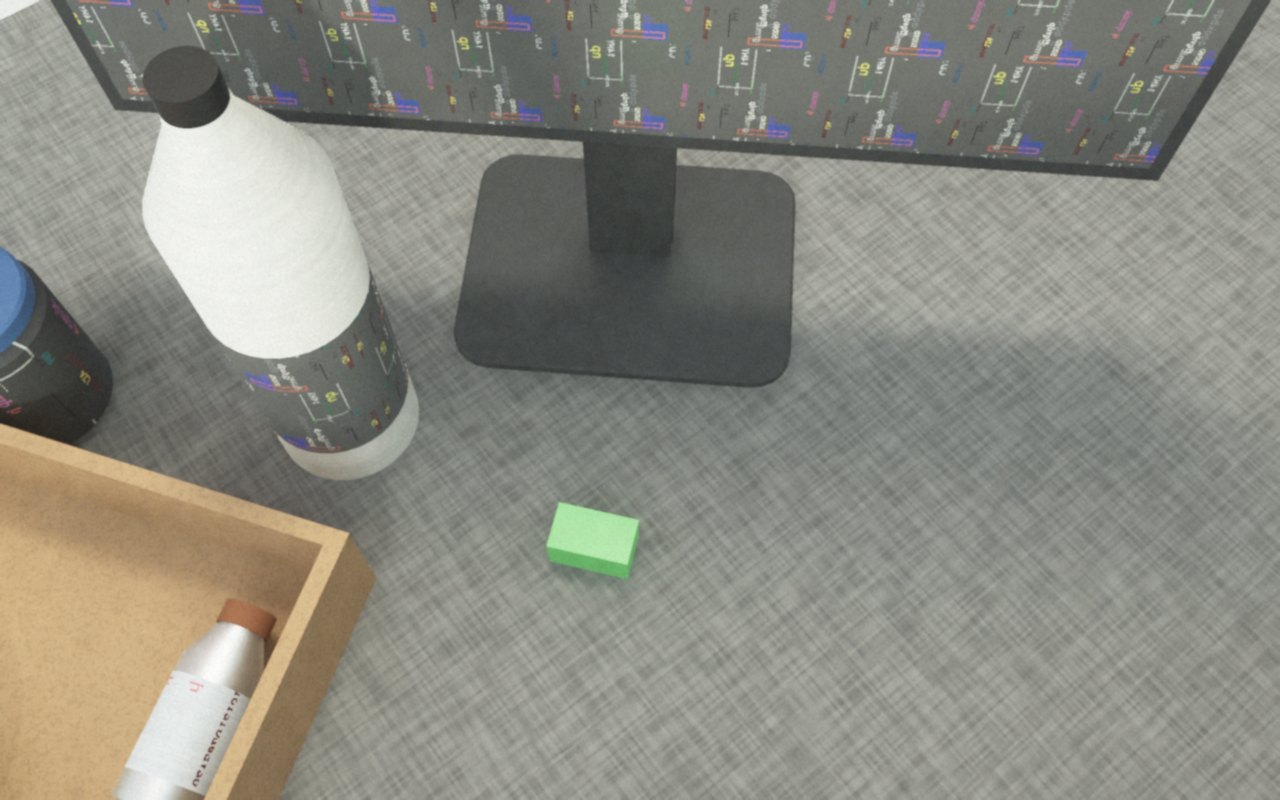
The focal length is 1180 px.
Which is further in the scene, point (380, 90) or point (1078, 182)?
point (1078, 182)

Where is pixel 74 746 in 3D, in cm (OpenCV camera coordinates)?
(-31.4, 19.2, 65.6)

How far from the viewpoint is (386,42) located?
0.62 meters

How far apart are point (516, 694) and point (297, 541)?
0.15 metres

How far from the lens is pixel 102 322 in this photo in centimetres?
78.4

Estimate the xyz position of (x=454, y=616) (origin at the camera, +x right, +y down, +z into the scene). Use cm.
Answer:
(-10.9, 12.7, 69.3)

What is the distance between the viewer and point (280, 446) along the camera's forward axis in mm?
743

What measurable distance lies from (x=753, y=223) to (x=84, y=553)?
0.47m

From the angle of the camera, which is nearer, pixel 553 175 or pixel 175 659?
pixel 175 659

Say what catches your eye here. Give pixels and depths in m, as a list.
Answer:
- monitor (694,95): 0.638 m

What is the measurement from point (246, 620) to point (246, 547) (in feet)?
0.19

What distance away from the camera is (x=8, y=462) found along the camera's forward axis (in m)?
0.70

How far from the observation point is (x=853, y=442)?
2.440 ft

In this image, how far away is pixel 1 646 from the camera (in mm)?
681

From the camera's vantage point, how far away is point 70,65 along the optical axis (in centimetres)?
88.6

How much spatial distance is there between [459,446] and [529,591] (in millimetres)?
106

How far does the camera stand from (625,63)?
24.45 inches

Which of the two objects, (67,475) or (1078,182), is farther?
(1078,182)
